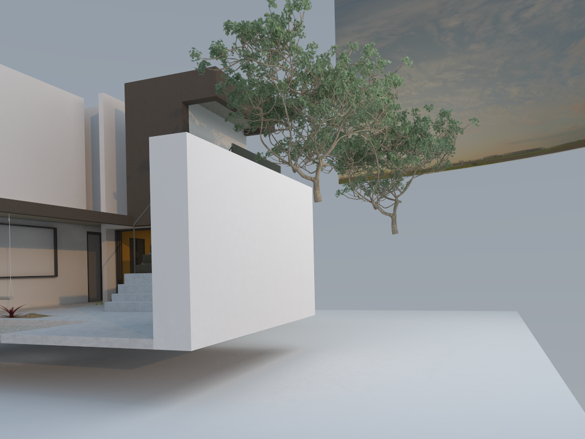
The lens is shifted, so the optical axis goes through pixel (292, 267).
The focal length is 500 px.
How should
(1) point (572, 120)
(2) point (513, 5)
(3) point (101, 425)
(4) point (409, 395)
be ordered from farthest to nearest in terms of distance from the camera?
(2) point (513, 5) > (1) point (572, 120) > (4) point (409, 395) > (3) point (101, 425)

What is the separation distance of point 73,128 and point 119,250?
3.57 metres

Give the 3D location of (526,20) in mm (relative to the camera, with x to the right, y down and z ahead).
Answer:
(8801, -9262, 18974)

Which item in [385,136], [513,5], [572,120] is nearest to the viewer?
[385,136]

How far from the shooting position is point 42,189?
12.9 meters

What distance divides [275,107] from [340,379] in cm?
730

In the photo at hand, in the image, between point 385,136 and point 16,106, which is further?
point 385,136

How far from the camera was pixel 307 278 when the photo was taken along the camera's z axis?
8978 millimetres

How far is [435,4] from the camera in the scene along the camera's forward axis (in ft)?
70.3

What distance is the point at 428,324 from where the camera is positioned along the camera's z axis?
13.0 metres

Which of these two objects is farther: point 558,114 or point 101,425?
point 558,114

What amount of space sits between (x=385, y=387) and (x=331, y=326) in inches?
271

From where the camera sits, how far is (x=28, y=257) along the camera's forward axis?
12469 millimetres

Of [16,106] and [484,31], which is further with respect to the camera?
[484,31]

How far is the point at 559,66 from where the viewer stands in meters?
18.1

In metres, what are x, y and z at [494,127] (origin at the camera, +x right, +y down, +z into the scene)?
(7.97, -5.50, 19.91)

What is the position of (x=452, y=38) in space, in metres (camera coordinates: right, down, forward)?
(6.65, -9.54, 21.01)

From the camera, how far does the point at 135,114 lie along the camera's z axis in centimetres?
1316

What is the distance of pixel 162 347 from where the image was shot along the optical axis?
5555 millimetres

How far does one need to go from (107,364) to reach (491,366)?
6005 mm

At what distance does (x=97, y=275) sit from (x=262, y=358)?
8.21m

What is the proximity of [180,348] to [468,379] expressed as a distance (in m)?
3.76

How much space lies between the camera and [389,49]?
74.3ft
